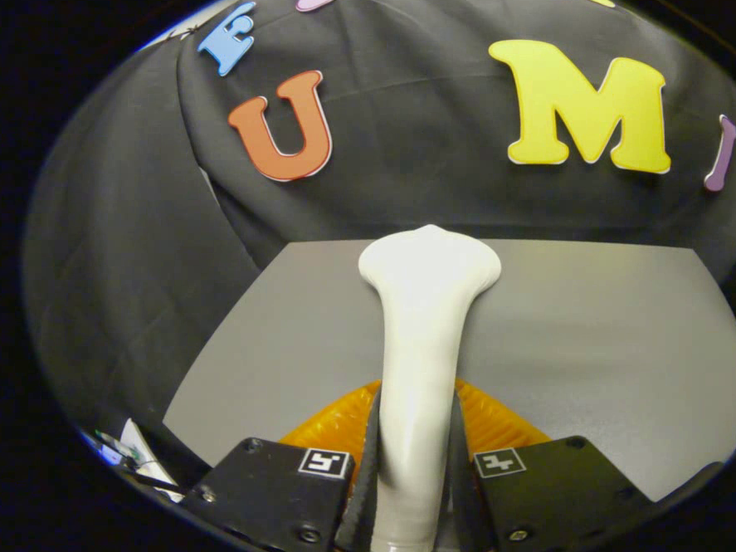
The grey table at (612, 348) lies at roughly 10.8 cm from the camera.
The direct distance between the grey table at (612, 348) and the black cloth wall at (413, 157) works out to 46.6 cm.
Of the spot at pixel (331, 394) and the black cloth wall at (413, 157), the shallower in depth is the spot at pixel (331, 394).
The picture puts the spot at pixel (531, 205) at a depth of 43.2 cm.
